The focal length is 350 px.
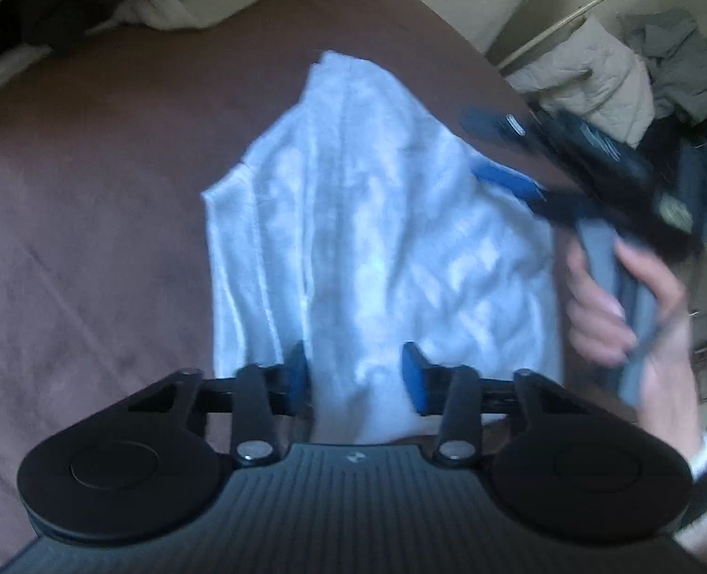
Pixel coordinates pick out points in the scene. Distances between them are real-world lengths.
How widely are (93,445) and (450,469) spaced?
0.246 feet

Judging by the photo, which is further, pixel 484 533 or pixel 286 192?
pixel 286 192

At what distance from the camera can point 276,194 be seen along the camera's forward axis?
7.19 inches

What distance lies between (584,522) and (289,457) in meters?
0.057

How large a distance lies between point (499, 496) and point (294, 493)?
3.6 cm

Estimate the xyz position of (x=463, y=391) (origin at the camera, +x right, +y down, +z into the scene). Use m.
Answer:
(0.030, 0.029, 0.090)

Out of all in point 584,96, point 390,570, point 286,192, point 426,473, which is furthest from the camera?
point 584,96

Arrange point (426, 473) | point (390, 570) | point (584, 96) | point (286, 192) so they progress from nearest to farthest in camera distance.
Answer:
1. point (390, 570)
2. point (426, 473)
3. point (286, 192)
4. point (584, 96)

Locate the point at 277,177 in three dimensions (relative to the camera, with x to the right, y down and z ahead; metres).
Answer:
(-0.043, -0.062, 0.187)

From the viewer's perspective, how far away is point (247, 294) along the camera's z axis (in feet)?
0.526

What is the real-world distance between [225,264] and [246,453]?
116 millimetres

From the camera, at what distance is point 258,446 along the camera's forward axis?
0.214ft

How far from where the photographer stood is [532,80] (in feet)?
3.225

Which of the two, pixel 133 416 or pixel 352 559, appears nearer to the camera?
pixel 352 559

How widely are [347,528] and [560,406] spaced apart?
0.067 meters

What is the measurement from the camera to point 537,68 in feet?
3.126

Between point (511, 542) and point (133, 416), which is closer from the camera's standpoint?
point (511, 542)

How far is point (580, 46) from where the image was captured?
32.19 inches

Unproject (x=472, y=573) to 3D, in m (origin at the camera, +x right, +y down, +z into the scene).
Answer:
(0.017, 0.040, 0.034)

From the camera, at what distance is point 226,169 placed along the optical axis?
0.193 meters

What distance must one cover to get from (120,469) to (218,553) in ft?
0.094

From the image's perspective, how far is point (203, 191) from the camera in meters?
0.181

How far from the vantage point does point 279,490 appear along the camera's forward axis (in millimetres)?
52
